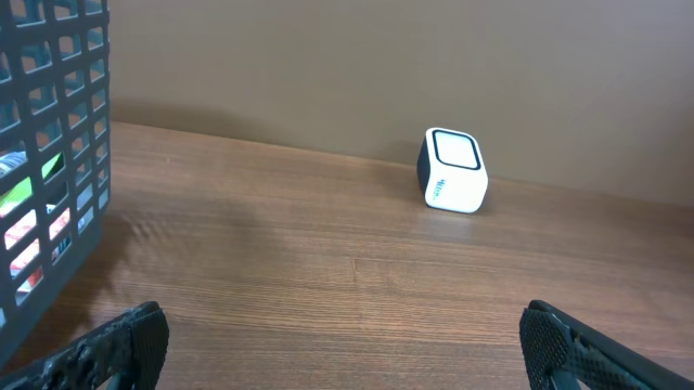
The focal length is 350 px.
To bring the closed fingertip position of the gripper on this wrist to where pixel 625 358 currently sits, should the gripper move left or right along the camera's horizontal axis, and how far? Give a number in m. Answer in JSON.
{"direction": "right", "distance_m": 0.052}

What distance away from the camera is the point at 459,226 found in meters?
0.502

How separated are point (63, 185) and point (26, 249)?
0.049 m

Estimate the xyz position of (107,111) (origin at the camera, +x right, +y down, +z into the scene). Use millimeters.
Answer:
(-200, -71, 290)

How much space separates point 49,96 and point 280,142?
0.425 m

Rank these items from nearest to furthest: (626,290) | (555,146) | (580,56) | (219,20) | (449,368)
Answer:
1. (449,368)
2. (626,290)
3. (219,20)
4. (580,56)
5. (555,146)

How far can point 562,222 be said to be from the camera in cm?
57.8

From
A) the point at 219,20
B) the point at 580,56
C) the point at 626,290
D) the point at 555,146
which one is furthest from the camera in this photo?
the point at 555,146

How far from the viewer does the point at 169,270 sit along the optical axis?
1.076ft

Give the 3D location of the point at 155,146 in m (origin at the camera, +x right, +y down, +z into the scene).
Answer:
(-0.290, -0.074, 0.527)

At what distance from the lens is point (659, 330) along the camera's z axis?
0.391 metres

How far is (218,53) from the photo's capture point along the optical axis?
0.544 m

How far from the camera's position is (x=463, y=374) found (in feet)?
0.962

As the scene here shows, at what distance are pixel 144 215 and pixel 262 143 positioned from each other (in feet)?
0.862

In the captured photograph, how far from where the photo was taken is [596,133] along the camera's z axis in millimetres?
659

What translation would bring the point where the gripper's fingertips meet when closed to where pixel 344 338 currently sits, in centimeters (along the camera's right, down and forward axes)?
(-0.2, 8.9, 20.5)

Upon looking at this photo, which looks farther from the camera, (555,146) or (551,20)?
(555,146)

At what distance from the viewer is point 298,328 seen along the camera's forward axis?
300mm

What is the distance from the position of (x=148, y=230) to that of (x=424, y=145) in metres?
0.404

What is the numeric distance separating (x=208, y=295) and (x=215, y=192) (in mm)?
177

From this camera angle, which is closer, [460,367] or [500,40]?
[460,367]

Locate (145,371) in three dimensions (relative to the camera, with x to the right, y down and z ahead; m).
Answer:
(-0.050, 0.043, 0.086)

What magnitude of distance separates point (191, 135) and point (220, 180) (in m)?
0.152

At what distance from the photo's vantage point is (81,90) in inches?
9.53

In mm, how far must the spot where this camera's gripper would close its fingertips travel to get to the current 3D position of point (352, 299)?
256

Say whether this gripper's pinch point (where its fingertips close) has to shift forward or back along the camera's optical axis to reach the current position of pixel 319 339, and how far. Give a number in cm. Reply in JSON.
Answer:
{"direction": "forward", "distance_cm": 20.0}
